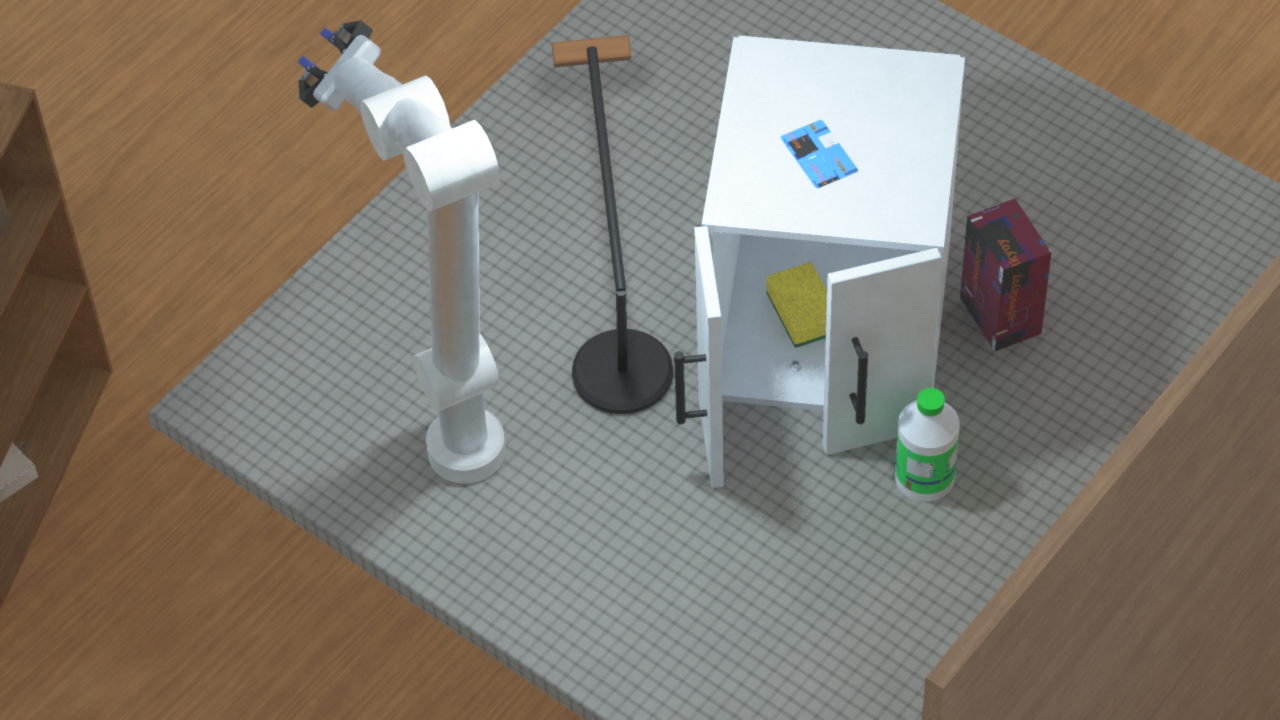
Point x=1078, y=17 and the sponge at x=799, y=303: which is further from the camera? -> Point x=1078, y=17.
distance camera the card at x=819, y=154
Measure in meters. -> 3.5 m.
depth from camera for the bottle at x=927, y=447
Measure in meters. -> 3.5 m.
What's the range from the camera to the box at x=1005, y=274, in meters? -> 3.6 m.
